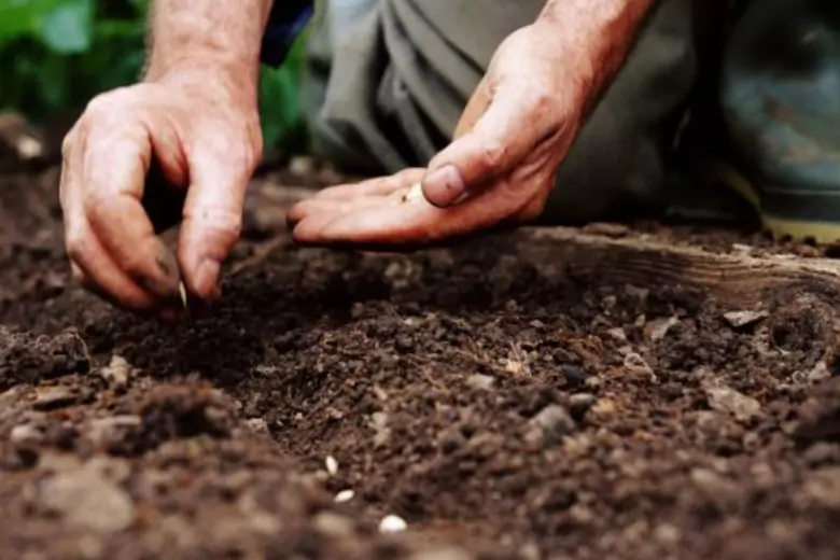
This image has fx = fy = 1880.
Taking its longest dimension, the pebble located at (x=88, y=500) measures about 5 centimetres.
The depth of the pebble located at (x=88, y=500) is 97 centimetres.
